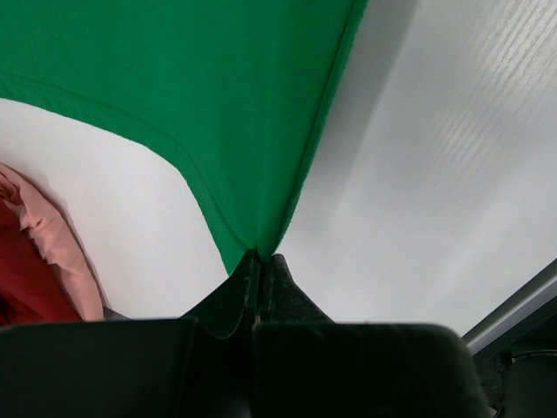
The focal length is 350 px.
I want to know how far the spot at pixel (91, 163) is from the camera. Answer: 0.277 meters
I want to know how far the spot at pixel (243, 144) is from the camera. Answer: 0.199 meters
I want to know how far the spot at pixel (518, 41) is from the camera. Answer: 0.133 meters
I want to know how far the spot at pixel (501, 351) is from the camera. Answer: 0.224 meters
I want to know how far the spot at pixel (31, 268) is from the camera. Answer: 0.325 meters
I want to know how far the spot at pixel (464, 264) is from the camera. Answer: 0.206 meters
